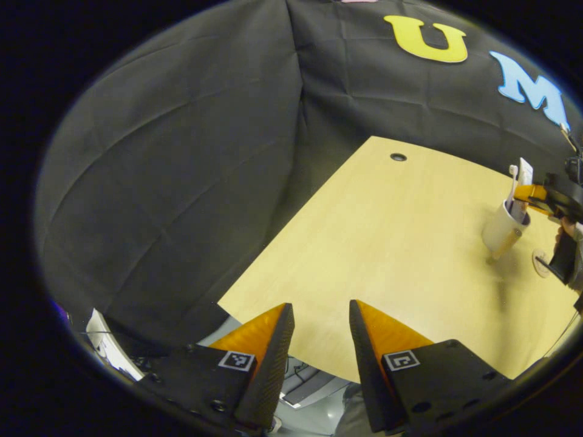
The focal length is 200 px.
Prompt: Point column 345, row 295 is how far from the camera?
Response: 12.6in

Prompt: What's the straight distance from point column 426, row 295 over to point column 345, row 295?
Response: 6.1in

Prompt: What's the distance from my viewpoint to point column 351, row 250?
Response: 15.2in

